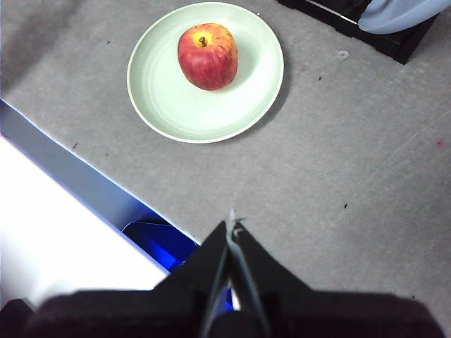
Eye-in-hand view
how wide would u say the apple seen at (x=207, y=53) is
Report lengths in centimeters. Approx. 7.0 centimeters
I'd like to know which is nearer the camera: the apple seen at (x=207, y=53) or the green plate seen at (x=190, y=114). The apple
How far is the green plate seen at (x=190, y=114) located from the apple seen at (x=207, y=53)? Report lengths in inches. Approx. 3.3 inches
